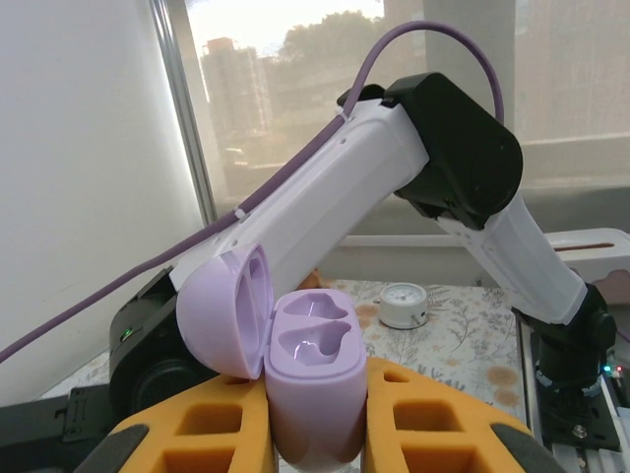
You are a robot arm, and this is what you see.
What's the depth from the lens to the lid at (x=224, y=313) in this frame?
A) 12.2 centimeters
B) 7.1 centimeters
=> B)
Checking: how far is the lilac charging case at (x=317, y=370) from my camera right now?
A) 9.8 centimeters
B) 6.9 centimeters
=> B)
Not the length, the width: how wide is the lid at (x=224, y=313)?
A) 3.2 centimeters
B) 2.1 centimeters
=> B)
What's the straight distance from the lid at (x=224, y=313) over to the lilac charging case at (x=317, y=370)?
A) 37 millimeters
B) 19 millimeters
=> B)
